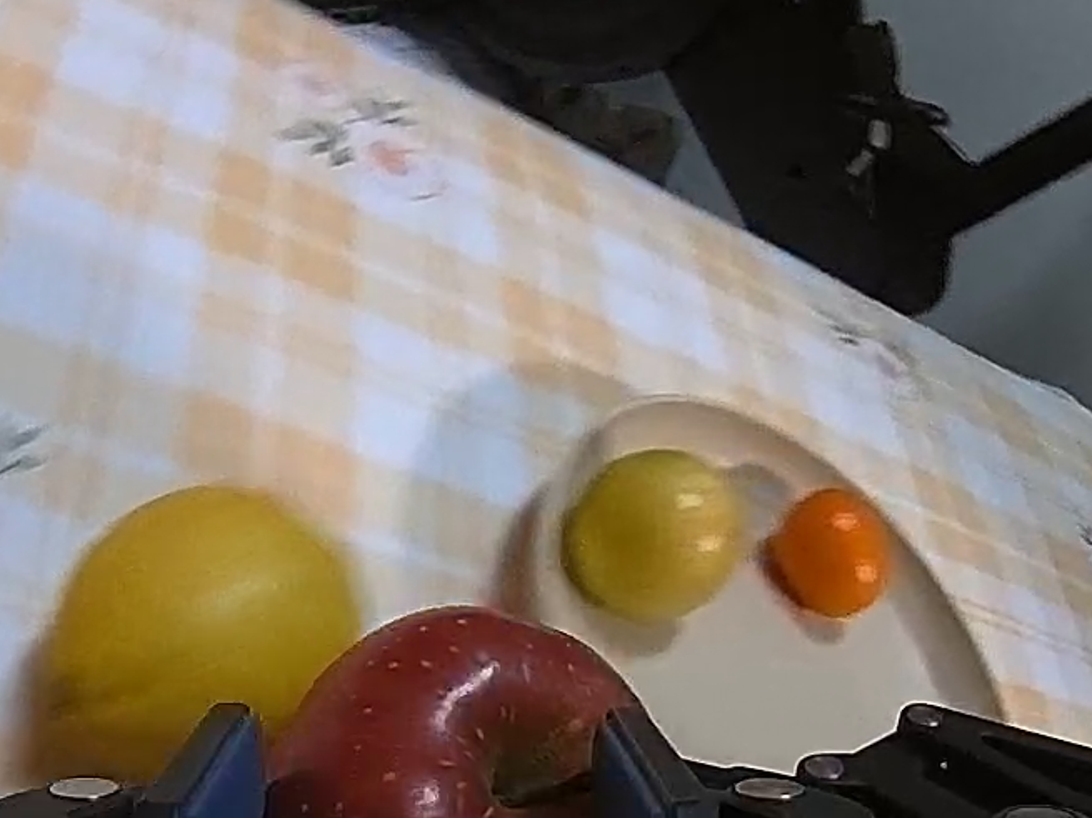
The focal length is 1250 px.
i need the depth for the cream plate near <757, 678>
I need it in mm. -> ~360 millimetres.
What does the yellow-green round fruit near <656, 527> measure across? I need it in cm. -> ~4.9 centimetres.
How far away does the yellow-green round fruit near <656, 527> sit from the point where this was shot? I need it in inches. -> ~12.6 inches.
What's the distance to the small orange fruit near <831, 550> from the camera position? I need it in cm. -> ~37.8 centimetres.
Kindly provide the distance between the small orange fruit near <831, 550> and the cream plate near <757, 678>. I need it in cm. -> ~5.0 centimetres.
